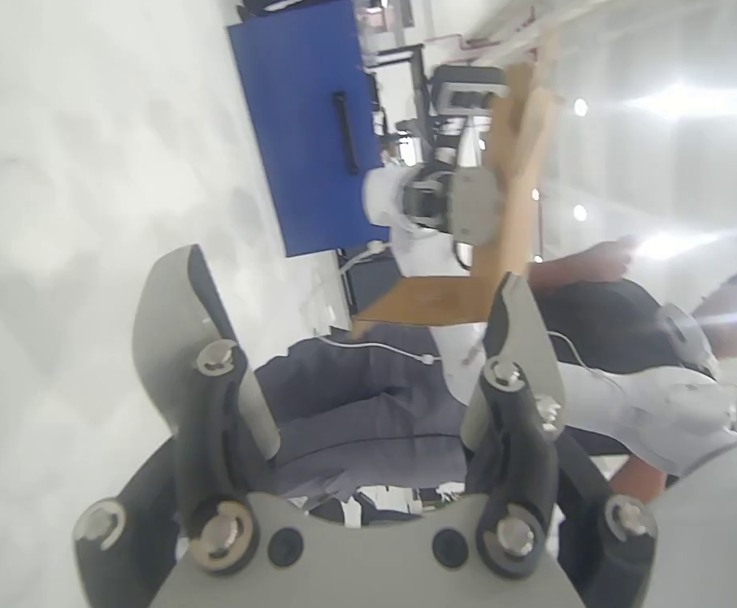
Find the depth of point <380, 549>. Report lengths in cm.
Roughly 6.1 cm
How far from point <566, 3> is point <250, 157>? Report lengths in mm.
Roughly 6882 mm
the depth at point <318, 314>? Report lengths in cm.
Roughly 360.9 cm
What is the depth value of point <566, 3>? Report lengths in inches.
Roughly 202.6 in
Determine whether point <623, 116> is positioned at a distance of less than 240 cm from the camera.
No
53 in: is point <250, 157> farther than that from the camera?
No
